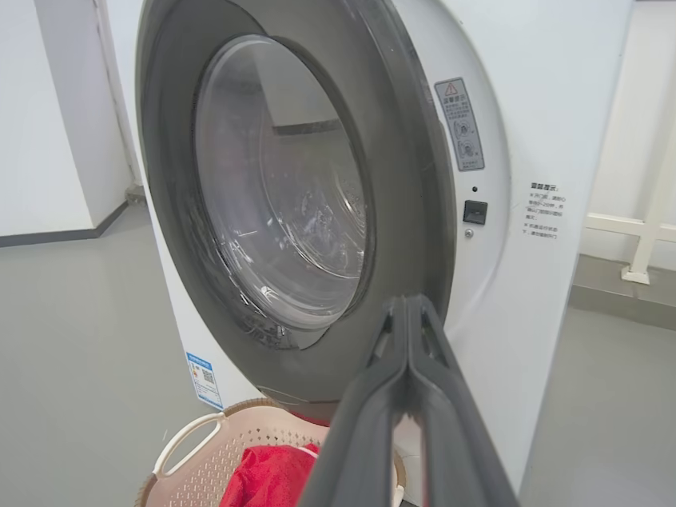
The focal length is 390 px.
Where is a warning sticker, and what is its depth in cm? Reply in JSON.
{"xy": [452, 97], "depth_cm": 34.6}
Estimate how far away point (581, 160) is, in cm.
30.2
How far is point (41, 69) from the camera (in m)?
1.254
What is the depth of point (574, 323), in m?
0.974
